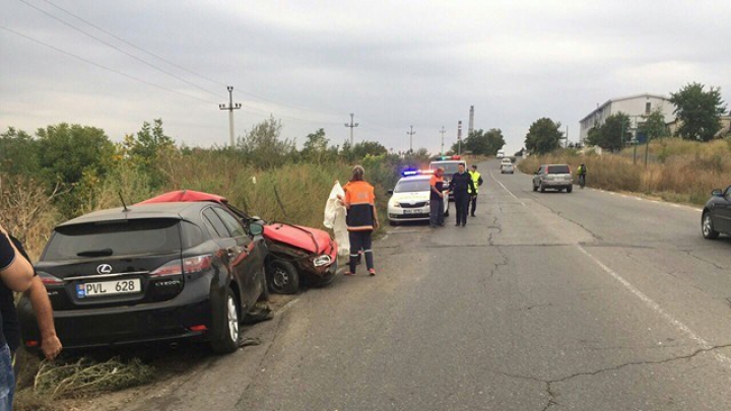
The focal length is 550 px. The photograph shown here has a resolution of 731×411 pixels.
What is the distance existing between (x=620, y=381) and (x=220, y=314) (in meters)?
3.42

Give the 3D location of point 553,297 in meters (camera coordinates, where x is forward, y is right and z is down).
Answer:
(7.09, 2.43, 1.19)

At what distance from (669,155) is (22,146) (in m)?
44.1

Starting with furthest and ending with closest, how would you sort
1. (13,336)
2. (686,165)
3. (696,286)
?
(686,165) → (696,286) → (13,336)

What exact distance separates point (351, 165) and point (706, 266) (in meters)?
16.5

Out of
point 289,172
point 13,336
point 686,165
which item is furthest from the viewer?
point 686,165

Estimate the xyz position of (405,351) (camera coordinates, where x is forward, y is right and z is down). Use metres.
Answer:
(5.18, 0.38, 1.38)

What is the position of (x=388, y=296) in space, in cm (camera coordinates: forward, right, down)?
(747, 31, 124)

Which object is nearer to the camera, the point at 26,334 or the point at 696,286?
the point at 26,334

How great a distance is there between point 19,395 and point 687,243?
40.2ft

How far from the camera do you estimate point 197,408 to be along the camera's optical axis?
4105 mm

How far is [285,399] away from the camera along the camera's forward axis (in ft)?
13.8

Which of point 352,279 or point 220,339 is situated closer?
point 220,339

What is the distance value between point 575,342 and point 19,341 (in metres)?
4.61

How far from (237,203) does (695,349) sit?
881cm

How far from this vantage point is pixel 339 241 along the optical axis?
1055 cm

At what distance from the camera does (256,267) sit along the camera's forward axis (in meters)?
6.66

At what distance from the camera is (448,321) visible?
20.1ft

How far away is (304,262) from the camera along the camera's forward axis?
793 centimetres

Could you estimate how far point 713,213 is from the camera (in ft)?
39.3

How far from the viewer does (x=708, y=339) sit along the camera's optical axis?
5.34 meters

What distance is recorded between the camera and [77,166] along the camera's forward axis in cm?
2697

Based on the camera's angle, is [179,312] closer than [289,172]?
Yes
